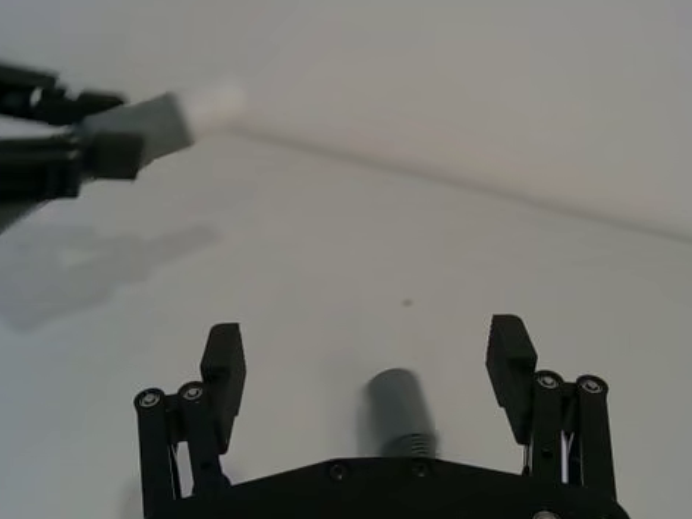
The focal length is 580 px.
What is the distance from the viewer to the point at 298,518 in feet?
0.341

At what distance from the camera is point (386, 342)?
0.305m

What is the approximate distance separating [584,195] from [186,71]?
1.120 feet

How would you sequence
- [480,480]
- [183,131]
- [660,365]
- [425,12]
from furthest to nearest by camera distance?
1. [425,12]
2. [660,365]
3. [183,131]
4. [480,480]

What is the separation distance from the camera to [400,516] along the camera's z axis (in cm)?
10.3

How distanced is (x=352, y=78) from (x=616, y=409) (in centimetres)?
29.6

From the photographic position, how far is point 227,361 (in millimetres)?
157

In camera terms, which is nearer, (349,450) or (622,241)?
(349,450)

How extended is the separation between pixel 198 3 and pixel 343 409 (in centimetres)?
35.0

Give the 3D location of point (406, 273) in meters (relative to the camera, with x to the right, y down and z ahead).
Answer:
(0.038, 0.009, 0.357)

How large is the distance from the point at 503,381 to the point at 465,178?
308mm

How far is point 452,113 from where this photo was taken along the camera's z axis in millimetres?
426

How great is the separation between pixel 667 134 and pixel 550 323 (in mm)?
162

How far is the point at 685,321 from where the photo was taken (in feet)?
1.070

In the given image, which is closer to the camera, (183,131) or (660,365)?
(183,131)

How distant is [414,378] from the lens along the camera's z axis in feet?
0.878

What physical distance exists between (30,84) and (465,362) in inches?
9.03

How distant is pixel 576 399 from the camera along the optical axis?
147mm

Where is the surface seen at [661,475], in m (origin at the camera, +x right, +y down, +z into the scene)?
(0.136, 0.093, 0.244)

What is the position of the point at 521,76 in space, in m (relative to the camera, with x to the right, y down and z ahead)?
(0.119, -0.124, 0.390)

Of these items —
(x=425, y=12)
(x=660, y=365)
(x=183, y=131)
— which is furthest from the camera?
(x=425, y=12)

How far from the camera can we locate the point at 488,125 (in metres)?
0.420
